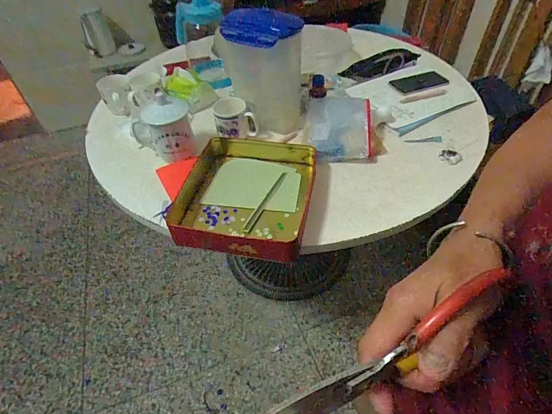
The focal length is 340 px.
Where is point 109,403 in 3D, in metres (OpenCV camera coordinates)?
(-0.527, 0.623, 1.086)

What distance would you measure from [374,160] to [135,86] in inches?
24.97

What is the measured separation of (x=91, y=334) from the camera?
48.83 inches

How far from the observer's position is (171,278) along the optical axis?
141.0 centimetres

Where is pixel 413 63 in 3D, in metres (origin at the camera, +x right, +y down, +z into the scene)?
(0.409, -0.425, 1.011)

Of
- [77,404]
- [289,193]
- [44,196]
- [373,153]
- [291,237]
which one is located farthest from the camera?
[44,196]

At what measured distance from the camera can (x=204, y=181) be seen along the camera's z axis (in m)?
0.740

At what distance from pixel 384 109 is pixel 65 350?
1312mm

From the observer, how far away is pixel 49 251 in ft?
4.883

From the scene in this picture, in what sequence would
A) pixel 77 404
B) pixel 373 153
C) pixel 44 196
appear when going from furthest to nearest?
pixel 44 196
pixel 77 404
pixel 373 153

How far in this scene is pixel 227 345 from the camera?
1210 millimetres

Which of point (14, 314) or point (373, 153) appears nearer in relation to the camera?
point (373, 153)

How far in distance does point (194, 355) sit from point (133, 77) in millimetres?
909

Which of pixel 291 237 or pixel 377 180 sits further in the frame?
pixel 377 180

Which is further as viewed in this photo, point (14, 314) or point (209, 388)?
point (14, 314)

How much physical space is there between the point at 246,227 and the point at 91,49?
5.659 ft

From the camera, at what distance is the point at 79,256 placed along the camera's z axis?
1.493 meters

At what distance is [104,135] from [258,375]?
0.871m

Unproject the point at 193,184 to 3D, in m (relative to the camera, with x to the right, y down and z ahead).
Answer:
(-0.175, -0.047, 0.722)

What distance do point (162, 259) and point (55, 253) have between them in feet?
1.545

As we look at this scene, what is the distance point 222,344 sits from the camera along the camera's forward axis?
1.214m

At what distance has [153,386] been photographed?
1123 mm

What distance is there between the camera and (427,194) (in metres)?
0.685
